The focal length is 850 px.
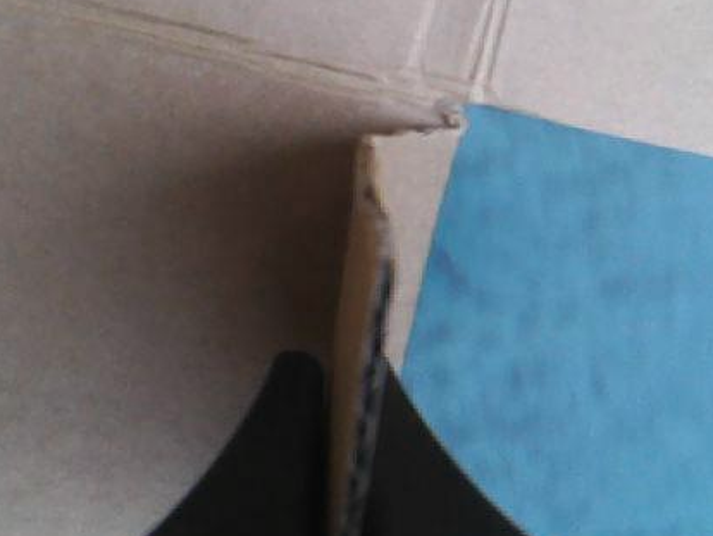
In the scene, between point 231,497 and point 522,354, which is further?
point 522,354

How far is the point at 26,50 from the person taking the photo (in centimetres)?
12.2

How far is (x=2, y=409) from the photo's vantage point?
0.139 meters

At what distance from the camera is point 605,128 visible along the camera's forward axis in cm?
14.6

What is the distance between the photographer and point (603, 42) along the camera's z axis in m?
0.141

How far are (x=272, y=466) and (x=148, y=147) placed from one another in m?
0.061

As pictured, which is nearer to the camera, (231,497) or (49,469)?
(231,497)

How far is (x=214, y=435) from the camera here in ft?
0.486

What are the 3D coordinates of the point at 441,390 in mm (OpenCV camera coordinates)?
(15, 21, 153)

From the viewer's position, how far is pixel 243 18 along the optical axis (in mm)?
127

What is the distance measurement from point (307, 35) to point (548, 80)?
4.1 cm

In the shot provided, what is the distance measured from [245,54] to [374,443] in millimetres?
65

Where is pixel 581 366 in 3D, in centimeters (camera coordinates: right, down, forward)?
(4.0, 1.7, 15.8)

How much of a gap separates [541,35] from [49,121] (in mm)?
79

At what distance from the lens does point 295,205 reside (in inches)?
5.46

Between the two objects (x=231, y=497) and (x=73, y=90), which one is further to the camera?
(x=73, y=90)

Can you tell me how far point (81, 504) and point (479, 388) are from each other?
0.071 m

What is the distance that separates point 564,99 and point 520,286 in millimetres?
33

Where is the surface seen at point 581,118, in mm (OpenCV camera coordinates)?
(38, -25, 144)

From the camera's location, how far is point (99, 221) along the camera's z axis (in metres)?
0.132

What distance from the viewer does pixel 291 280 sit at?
14.3 centimetres
